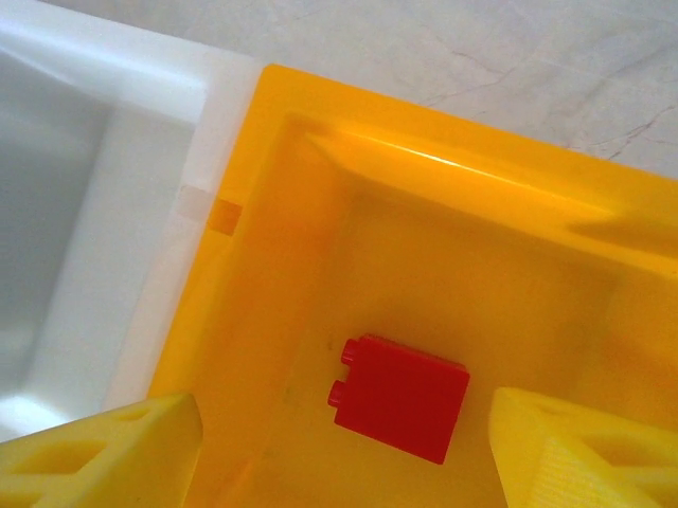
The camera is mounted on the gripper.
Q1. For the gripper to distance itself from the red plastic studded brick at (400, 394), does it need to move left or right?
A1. left

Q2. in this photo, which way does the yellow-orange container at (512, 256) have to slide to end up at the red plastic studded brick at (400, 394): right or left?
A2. left

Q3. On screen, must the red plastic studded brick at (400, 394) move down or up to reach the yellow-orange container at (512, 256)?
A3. up

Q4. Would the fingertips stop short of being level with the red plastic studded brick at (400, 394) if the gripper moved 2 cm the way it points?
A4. Yes.

